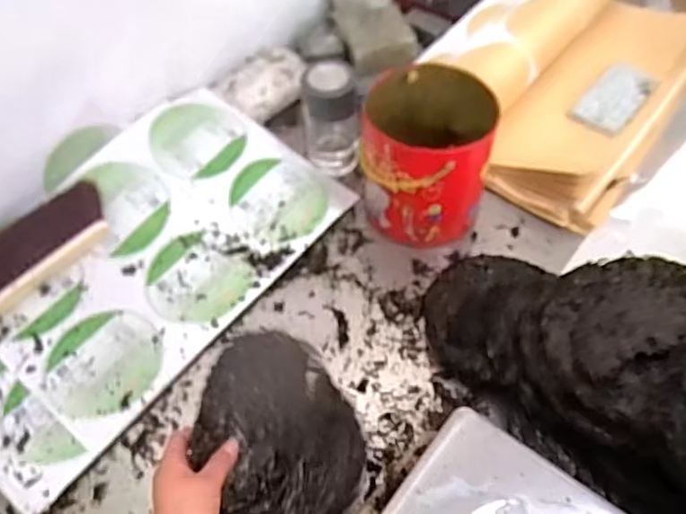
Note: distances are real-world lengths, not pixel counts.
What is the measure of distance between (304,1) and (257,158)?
0.350 m

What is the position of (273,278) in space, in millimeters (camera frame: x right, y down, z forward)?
(-91, 28, 816)

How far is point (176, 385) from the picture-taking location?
737 millimetres

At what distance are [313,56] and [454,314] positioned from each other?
20.02 inches

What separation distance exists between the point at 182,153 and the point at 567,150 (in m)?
0.560

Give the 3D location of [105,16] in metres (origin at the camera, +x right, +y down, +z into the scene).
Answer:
(-0.293, -0.297, 0.763)

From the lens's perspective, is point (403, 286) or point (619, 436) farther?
point (403, 286)

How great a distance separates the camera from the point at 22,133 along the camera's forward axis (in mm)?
756

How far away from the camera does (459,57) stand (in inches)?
37.01

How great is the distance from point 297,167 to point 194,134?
0.160 m

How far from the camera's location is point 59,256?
0.800 m

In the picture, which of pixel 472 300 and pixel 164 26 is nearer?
pixel 472 300

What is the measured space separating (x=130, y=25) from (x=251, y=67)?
23.0 cm

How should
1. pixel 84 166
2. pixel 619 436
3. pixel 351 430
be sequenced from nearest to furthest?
pixel 619 436, pixel 351 430, pixel 84 166

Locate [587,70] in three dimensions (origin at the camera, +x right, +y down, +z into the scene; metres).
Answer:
(0.393, -0.300, 0.995)

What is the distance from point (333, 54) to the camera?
0.996m

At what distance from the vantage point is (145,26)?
828 mm

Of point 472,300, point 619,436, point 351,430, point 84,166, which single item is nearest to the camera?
point 619,436

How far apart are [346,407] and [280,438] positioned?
0.091 meters

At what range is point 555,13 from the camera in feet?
3.213

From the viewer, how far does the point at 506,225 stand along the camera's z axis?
0.868 m

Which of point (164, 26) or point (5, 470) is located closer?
point (5, 470)

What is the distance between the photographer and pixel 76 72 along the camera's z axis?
2.479 ft
